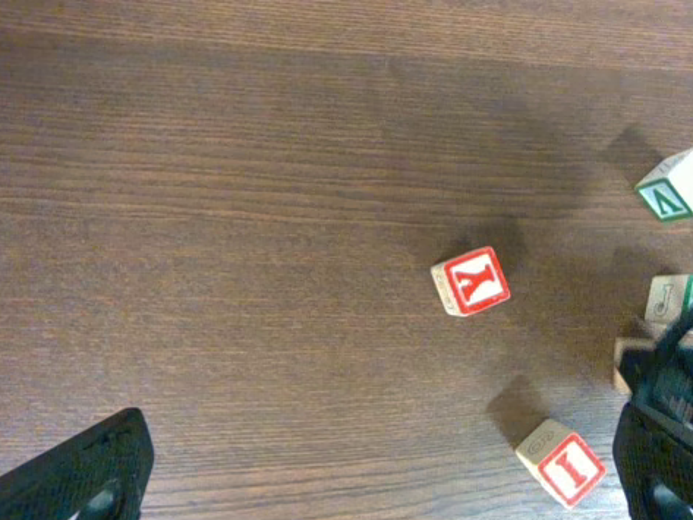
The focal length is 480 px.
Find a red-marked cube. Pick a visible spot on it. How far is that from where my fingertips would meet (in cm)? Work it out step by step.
Where the fingertips would meet: at (382, 434), depth ≈ 9.5 cm
Red-marked cube: at (471, 284), depth ≈ 25.1 cm
Forward = object depth - fingertip depth = 25.1 - 9.5 = 15.6 cm
Right of the fingertips ≈ 4.5 cm
Down from the fingertips ≈ -2.4 cm
Straight-line distance = √(forward² + right² + down²) = √(15.6² + 4.5² + (-2.4)²) = 16.4 cm
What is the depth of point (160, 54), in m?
0.275
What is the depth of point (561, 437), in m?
0.258
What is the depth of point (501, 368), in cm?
28.3
